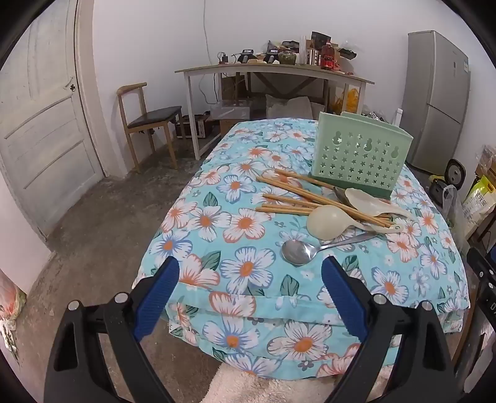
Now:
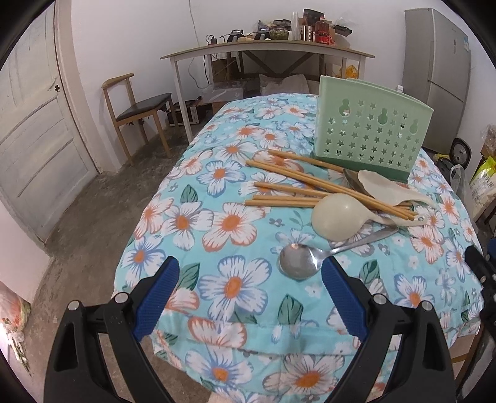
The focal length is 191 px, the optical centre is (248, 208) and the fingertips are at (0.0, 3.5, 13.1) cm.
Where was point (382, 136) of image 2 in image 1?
[367, 161]
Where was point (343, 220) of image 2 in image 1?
[330, 225]
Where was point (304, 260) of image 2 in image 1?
[300, 252]
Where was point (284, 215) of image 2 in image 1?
[285, 220]
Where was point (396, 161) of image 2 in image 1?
[379, 181]
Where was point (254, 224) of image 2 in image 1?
[262, 224]
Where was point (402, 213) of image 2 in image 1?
[380, 222]
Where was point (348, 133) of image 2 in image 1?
[339, 158]
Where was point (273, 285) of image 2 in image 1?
[277, 268]
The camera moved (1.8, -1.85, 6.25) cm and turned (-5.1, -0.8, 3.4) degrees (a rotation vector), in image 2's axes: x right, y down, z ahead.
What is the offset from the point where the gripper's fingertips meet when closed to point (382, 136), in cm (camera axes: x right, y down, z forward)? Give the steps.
In image 1: (367, 161)
Lens distortion: too large to triangulate
Depth ≈ 20.3 cm
Right of the camera ≈ 18.7 cm
Down from the camera ≈ -10.0 cm
From the fingertips = (right, down, depth) - fingertips = (18.7, -10.0, 20.3) - (0.0, 3.5, 13.1) = (18.7, -13.5, 7.2) cm
Is that point where the fingertips would close? no
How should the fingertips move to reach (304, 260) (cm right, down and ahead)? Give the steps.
In image 1: (300, 252)
Lens distortion: small
With the camera's turn undone = (300, 252) rotated by (5.1, 0.8, -3.4) degrees = (304, 231)
Shift in y = 231 - 260 = -29 px
Pixels from centre = 231 - 208 = 23 px
Depth = (focal length × move down - pixels from centre × move ahead) / shift = (191 × (-1.85) - 23 × 6.25) / (-29) = (-353.35 - 143.75) / (-29) = -497.1 / (-29) = 17.1 cm
Right of the camera ≈ 5.3 cm
Down from the camera ≈ 4.9 cm
From the fingertips = (right, down, depth) - fingertips = (5.3, 4.9, 17.1) - (0.0, 3.5, 13.1) = (5.3, 1.4, 4.0) cm
Is that point where the fingertips would close? no
